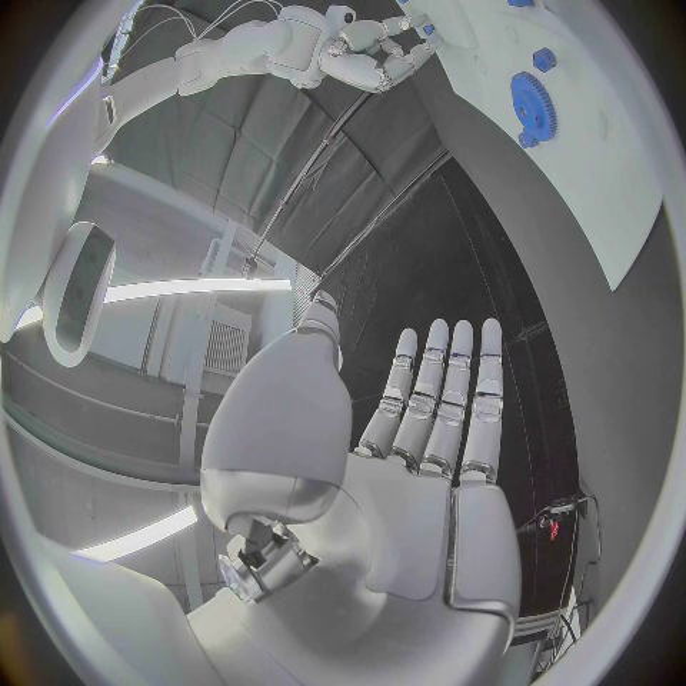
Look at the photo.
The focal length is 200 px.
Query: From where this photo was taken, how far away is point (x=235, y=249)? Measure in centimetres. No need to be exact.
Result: It's about 232 centimetres away.
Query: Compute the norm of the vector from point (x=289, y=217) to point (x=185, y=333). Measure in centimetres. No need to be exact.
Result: They're about 149 centimetres apart.
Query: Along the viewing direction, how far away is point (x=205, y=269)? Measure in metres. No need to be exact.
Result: Approximately 2.15 metres.
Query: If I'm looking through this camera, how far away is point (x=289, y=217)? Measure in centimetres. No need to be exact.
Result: I'd say 116 centimetres.
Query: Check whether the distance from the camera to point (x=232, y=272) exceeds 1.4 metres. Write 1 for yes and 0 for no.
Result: 1
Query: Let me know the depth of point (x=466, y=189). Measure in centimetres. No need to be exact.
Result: 68 centimetres from the camera.
